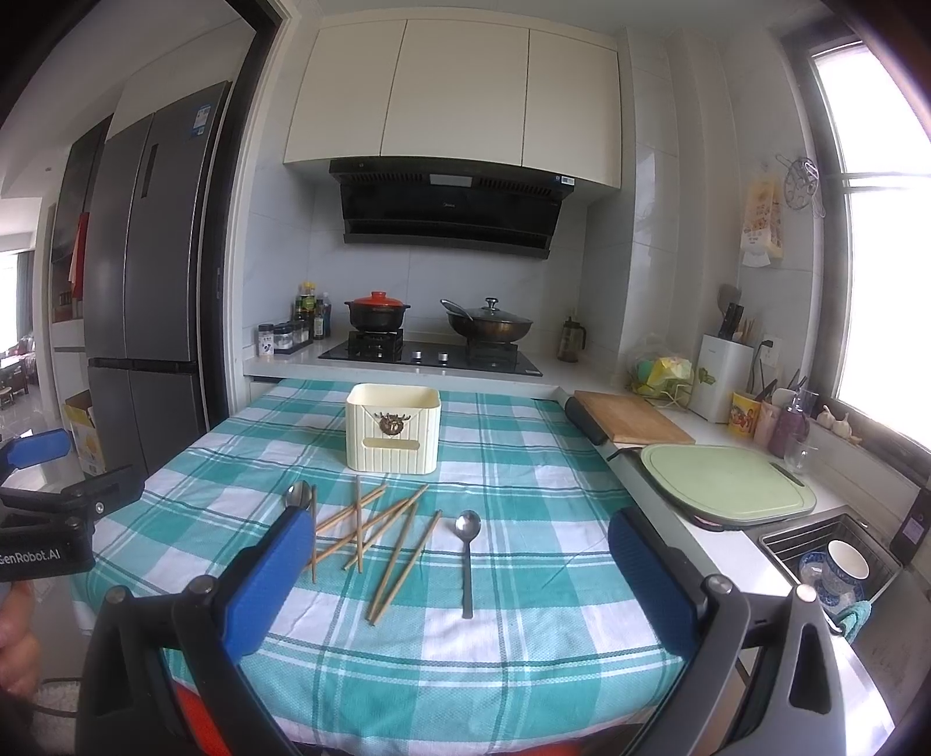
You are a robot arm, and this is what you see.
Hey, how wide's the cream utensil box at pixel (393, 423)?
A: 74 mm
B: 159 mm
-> B
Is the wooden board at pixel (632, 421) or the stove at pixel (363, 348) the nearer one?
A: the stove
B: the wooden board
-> B
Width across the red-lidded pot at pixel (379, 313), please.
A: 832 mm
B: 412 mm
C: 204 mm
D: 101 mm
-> C
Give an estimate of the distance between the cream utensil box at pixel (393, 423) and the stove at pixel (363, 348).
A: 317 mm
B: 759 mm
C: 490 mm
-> B
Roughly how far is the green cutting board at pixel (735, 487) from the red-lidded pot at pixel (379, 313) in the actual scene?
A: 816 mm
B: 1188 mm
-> B
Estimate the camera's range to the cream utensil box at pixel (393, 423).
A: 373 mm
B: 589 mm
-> B
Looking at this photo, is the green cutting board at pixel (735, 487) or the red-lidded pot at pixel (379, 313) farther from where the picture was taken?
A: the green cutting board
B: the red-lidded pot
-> B
